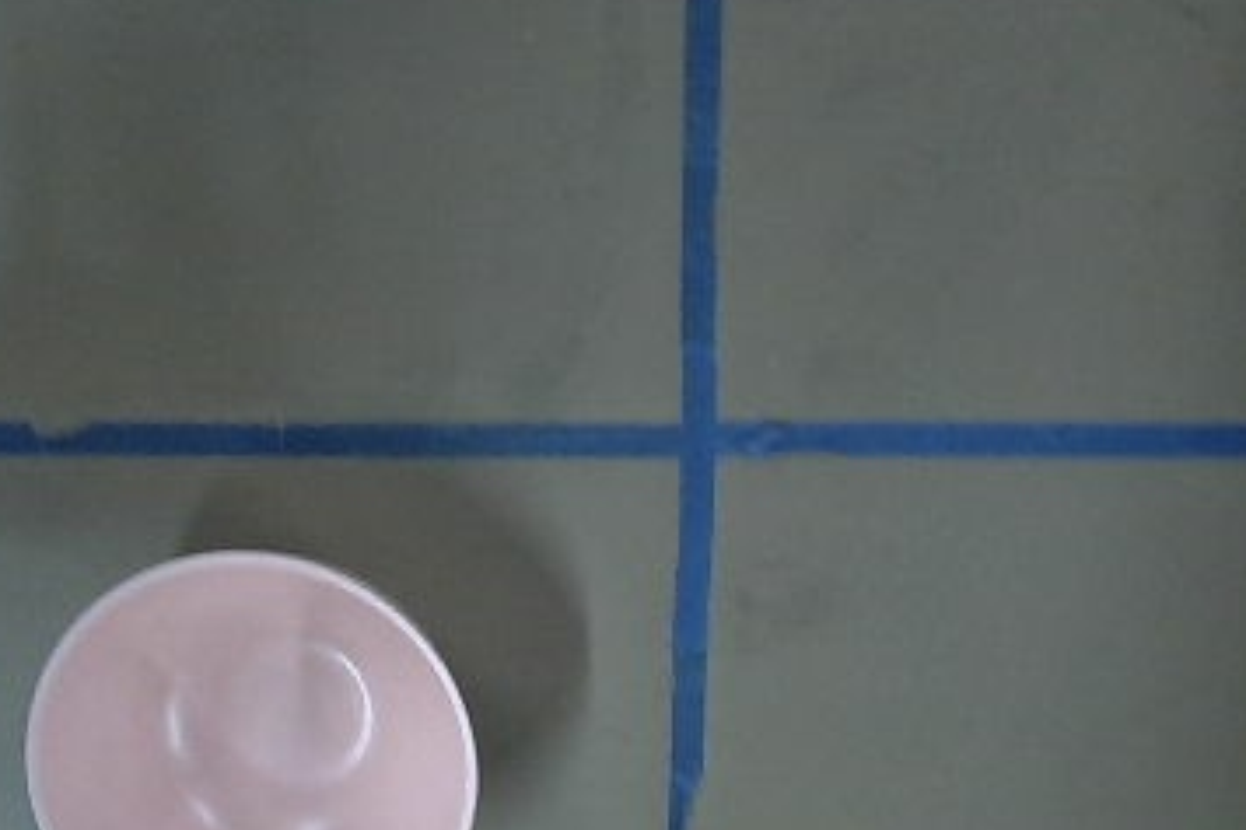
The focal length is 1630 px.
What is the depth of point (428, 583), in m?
0.476
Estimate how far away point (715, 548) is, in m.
0.468
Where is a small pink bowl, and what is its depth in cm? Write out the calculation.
Pixel: (253, 740)
Edges: (29, 766), (474, 766)
Size in the image = 474 - 29 = 445 px
Physical size ≈ 12.1 cm
Depth = focal length × physical size / size in the image = 1630 × 12.1 / 445 = 44.3 cm
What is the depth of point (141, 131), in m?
0.443
